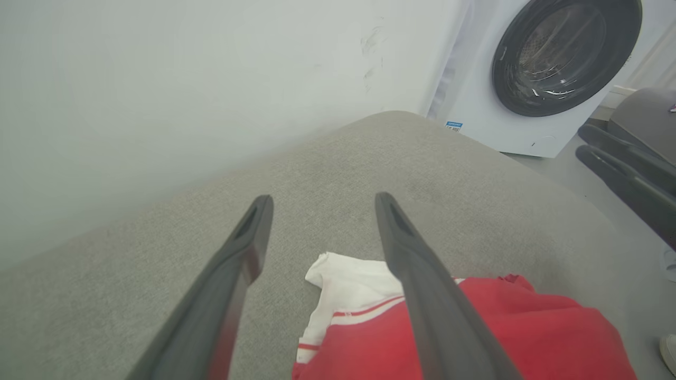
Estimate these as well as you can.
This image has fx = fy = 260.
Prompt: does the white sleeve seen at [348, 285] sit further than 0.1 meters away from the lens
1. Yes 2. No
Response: 1. Yes

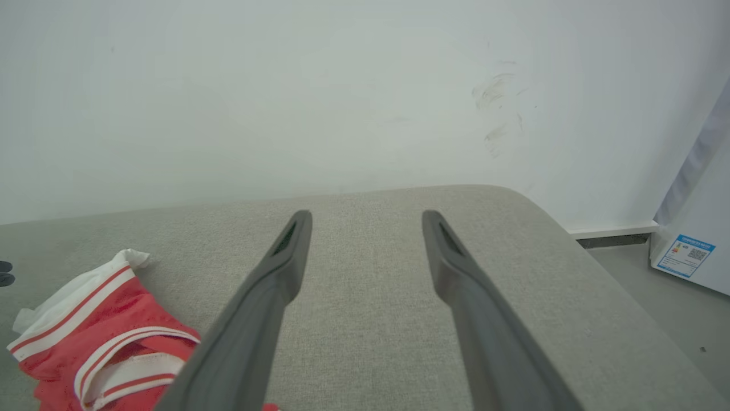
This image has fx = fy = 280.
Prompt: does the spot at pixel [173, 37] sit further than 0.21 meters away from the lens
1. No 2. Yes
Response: 2. Yes

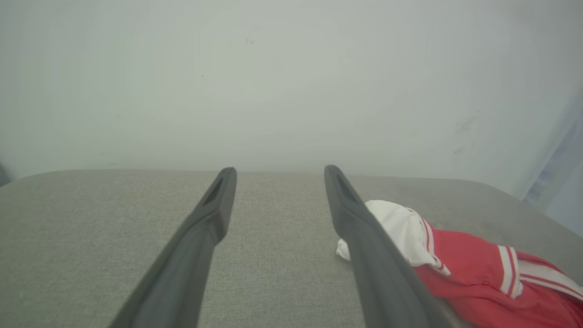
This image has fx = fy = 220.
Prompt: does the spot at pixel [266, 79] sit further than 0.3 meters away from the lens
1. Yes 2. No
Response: 1. Yes

